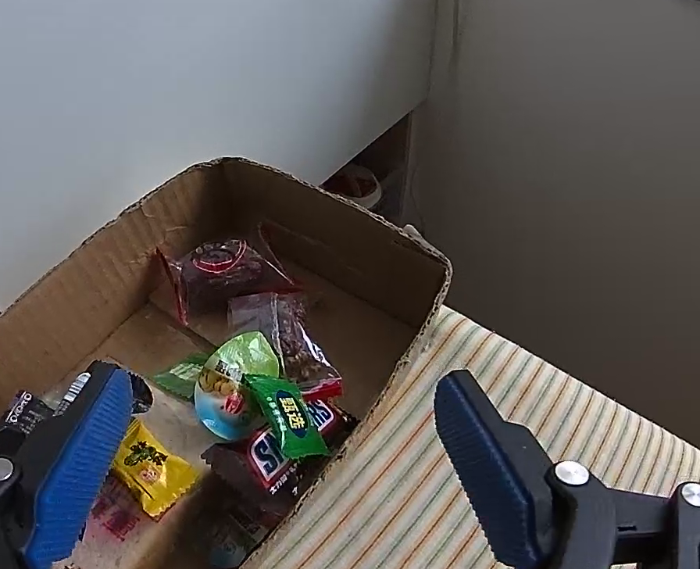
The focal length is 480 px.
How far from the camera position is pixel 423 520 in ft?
0.697

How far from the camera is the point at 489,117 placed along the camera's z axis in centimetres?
63.9

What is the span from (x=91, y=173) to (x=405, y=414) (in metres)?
0.257

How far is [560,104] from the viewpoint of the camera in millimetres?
552

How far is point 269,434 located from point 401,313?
0.369 ft

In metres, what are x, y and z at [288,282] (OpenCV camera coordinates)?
(-0.034, -0.001, 0.267)

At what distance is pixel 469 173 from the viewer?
28.58 inches

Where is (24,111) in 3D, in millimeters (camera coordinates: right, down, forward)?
(-191, -102, 225)

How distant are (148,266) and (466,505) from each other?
0.735 ft

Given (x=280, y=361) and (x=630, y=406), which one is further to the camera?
(x=630, y=406)

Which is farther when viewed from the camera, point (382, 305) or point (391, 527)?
point (382, 305)

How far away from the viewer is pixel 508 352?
271 millimetres

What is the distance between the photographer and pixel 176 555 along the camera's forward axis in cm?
19.0

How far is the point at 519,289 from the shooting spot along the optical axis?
803 millimetres

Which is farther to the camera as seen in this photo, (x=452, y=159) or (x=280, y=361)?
(x=452, y=159)

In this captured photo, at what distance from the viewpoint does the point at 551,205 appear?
65.8cm

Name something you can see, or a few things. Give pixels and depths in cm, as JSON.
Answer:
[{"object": "white panel", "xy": [43, 27], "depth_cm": 20.6}, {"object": "green-lidded jelly cup", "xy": [234, 387], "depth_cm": 19.9}, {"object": "green packet", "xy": [289, 414], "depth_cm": 19.6}, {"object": "open cardboard box", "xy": [90, 301], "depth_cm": 24.5}]

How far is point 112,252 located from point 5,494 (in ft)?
0.688
